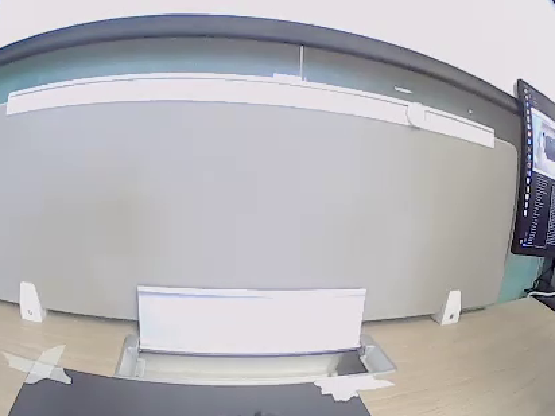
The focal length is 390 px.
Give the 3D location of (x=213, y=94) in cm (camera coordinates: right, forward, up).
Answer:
(-7.7, 44.8, 14.0)

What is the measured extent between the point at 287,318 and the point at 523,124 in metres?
0.580

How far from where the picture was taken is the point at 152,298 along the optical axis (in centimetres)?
46.3

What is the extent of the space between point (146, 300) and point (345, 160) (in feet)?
1.042

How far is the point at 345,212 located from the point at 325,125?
0.117 m

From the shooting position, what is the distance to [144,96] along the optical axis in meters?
0.431

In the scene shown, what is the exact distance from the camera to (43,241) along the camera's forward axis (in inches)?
17.19

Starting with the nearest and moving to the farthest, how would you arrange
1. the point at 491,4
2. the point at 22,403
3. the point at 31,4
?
the point at 22,403, the point at 31,4, the point at 491,4

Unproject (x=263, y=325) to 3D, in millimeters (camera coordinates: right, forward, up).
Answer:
(-18, 489, -154)

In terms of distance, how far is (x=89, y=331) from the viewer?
0.451 metres

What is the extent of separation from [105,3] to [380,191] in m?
0.490

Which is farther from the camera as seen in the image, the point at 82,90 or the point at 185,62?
the point at 185,62

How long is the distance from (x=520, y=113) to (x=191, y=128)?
0.615m

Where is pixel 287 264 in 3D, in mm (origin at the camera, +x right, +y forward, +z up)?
(13, 505, -74)

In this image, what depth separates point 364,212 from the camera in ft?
1.675

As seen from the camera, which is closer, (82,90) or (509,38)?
(82,90)

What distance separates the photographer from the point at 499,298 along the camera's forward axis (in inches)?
25.28

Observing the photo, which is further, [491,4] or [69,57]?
[491,4]

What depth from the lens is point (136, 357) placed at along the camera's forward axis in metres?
0.432

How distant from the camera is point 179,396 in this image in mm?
350

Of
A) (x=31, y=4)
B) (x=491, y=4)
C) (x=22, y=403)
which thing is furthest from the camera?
(x=491, y=4)

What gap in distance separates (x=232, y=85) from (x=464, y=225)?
0.415m

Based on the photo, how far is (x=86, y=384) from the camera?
12.92 inches
